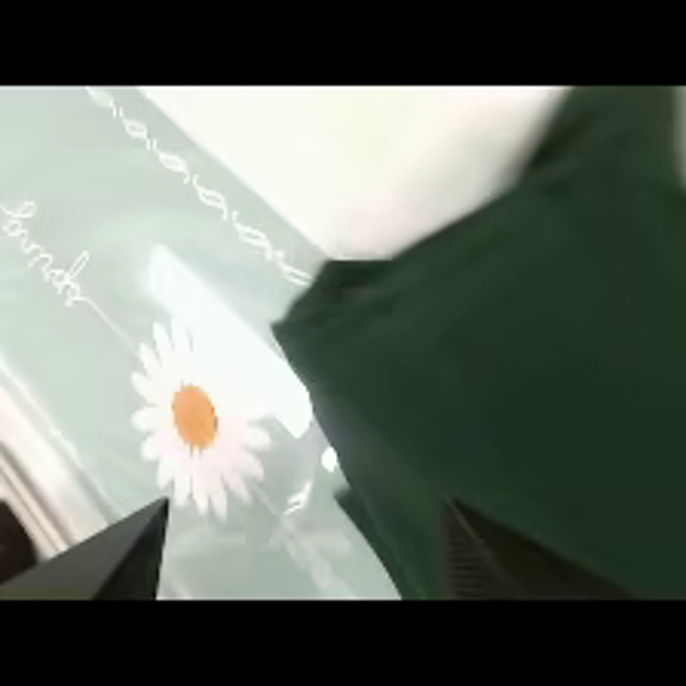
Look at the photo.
Q1. Say whether the surface at (362,261) is located less than 500 mm from the camera that shot this. (Y/N)
A1. Y

Q2. camera to the surface at (617,381) distance pls
Measure in mm. Reply in plain English.
A2. The surface at (617,381) is at a depth of 281 mm.

Q3. Depth to the surface at (506,402), please. Measure in mm. Reply in plain English.
A3. Seen from the camera, the surface at (506,402) lies at a depth of 310 mm.

Q4. Along the viewing direction, how far away is the surface at (577,133) in mm? Reply in plain English.
A4. Measured from the camera, the surface at (577,133) is 266 mm away.

Q5. For the log: distance between the surface at (617,381) and the surface at (362,261) in mm? Reply in plain English.
A5. In the real scene, the surface at (617,381) and the surface at (362,261) are separated by 124 mm, point to point.

Q6. Compute the norm of the vector from the surface at (485,252) to the surface at (577,133). Measure in mm. Reply in plain English.
A6. distance from the surface at (485,252) to the surface at (577,133) is roughly 58 mm

Q7. The surface at (289,332) — depth in mm? Reply in plain English.
A7. From the lens, the surface at (289,332) is about 371 mm away.

Q8. Please estimate how far the surface at (289,332) lies from the surface at (506,402). Measure in mm. Reply in plain English.
A8. The estimated distance from the surface at (506,402) to the surface at (289,332) is 119 mm.

